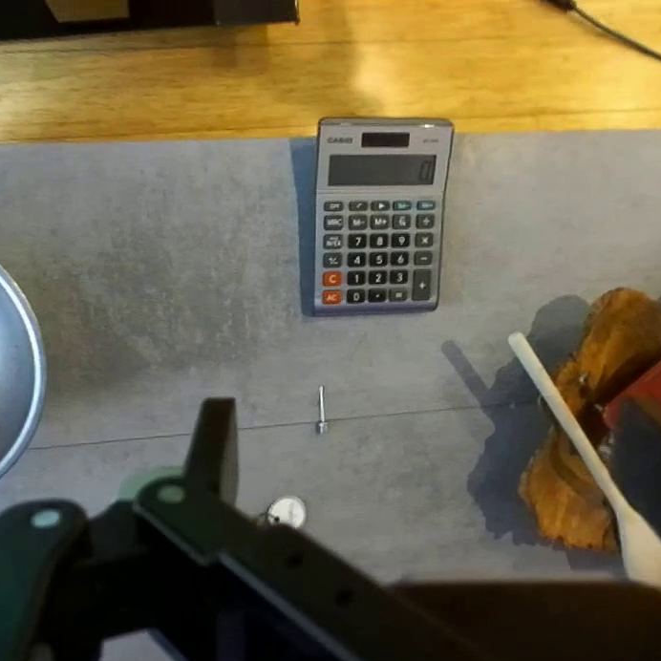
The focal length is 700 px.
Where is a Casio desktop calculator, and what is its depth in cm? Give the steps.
Position in the image: (383, 156)
Edge pixels: (378, 311), (386, 118)
Span in pixels = √((386 - 378)² + (311 - 118)²) = 193 px
True span ≈ 14.4 cm
Distance = focal length × true span / span in pixels = 700 × 14.4 / 193 = 52.2 cm
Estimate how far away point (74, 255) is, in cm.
51.0
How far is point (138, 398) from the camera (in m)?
0.54
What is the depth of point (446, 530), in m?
0.62
